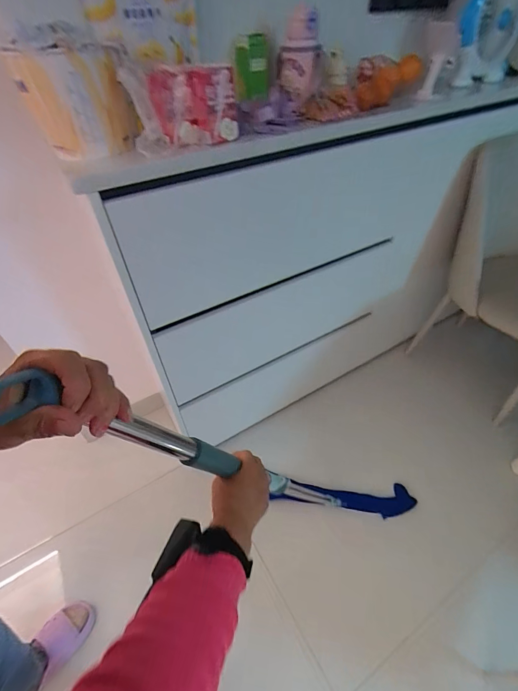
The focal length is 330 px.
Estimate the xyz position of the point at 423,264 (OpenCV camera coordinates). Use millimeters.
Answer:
(722, -354, 1434)

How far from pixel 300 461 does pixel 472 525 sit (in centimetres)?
56.1

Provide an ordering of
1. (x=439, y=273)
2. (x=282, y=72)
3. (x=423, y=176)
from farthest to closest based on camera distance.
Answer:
1. (x=439, y=273)
2. (x=423, y=176)
3. (x=282, y=72)

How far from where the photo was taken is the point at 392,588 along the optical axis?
38.39 inches

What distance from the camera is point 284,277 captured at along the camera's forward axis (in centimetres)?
86.6

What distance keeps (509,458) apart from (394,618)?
25.17 inches

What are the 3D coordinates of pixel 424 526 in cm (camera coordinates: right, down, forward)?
(54.4, 59.3, 107.5)

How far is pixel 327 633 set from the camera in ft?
3.01

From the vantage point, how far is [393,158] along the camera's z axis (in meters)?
0.92

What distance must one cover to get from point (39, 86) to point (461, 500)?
1.49m

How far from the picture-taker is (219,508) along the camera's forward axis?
40.5 centimetres

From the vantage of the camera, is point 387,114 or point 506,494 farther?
point 506,494

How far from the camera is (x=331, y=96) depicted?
727 millimetres

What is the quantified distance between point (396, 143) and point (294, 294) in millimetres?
477

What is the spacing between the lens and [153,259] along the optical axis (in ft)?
2.92

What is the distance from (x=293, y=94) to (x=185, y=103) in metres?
0.34

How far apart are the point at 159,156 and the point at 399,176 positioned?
2.590ft

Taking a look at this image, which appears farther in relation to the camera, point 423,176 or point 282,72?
point 423,176

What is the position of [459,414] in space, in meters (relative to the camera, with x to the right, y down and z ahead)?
(0.754, 0.259, 1.232)

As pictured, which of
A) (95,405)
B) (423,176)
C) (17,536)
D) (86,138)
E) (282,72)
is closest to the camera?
(95,405)

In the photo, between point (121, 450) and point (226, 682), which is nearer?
point (226, 682)

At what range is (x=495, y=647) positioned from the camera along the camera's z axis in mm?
803

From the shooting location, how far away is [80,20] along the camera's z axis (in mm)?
610
